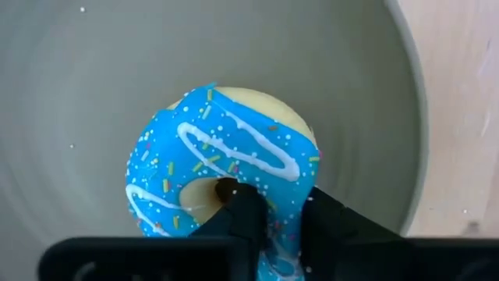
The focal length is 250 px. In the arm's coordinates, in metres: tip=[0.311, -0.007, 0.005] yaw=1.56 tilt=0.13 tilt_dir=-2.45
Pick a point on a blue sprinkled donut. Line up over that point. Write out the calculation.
Blue sprinkled donut: pixel (208, 139)
Going straight down, the gripper lands at: (275, 185)
Offset right in the image: about -0.022 m
Offset up in the image: about 0.026 m
Image right, in the arm's axes = (cos(yaw), sin(yaw)) = (cos(1.56), sin(1.56)) = (0.011, 1.000)
Image up, in the arm's axes = (-sin(yaw), cos(yaw)) = (-1.000, 0.011)
Move = offset right * image right + offset up * image up = -0.022 * (0.011, 1.000) + 0.026 * (-1.000, 0.011) = (-0.026, -0.022) m
Target = tip + move = (0.311, -0.007) + (-0.026, -0.022) = (0.285, -0.029) m
Distance to move = sqrt((-0.026)^2 + (-0.022)^2) = 0.034 m
Lined up before moving (within 0.02 m)? 0.034 >= 0.02, so no
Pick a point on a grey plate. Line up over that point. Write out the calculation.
Grey plate: pixel (99, 65)
Going straight down, the gripper lands at: (275, 185)
Offset right in the image: about -0.078 m
Offset up in the image: about 0.050 m
Image right, in the arm's axes = (cos(yaw), sin(yaw)) = (cos(1.56), sin(1.56)) = (0.011, 1.000)
Image up, in the arm's axes = (-sin(yaw), cos(yaw)) = (-1.000, 0.011)
Move = offset right * image right + offset up * image up = -0.078 * (0.011, 1.000) + 0.050 * (-1.000, 0.011) = (-0.051, -0.077) m
Target = tip + move = (0.311, -0.007) + (-0.051, -0.077) = (0.260, -0.084) m
Distance to move = sqrt((-0.051)^2 + (-0.077)^2) = 0.092 m
Lined up before moving (within 0.02 m)? 0.092 >= 0.02, so no
